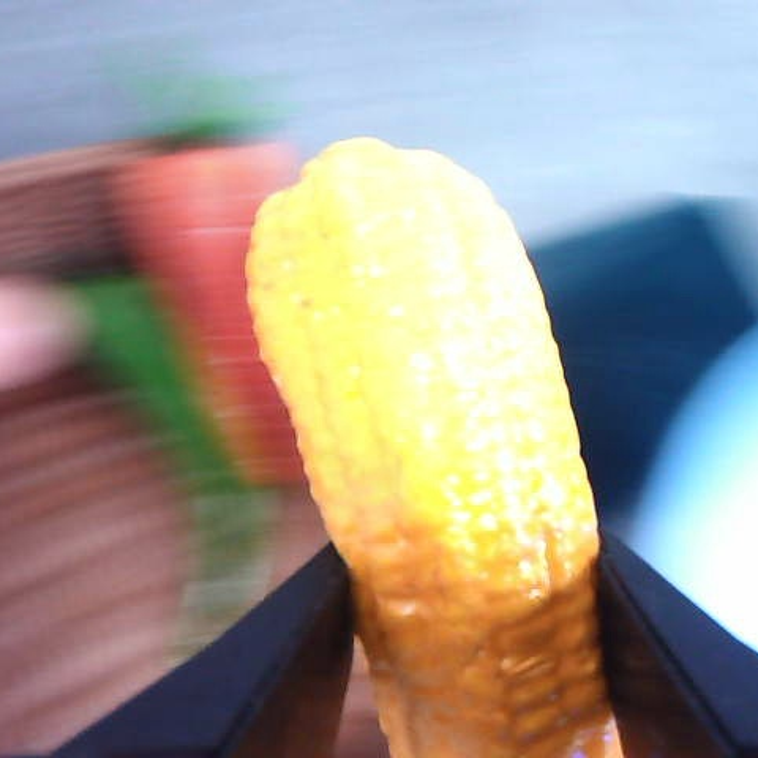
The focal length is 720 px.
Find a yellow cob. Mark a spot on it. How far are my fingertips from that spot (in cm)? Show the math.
Where the fingertips would meet: pixel (483, 552), depth: about 12.3 cm
Yellow cob: pixel (428, 458), depth: about 8.9 cm
Ahead = object depth - fingertip depth = 8.9 - 12.3 = -3.4 cm
Right of the fingertips: about -0.7 cm
Down from the fingertips: about -2.0 cm
Total distance = sqrt(ahead^2 + right^2 + down^2) = sqrt((-3.4)^2 + (-0.7)^2 + (-2.0)^2) = 4.0 cm
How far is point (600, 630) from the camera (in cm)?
10.8
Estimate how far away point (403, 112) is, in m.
0.43
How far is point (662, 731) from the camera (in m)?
0.09
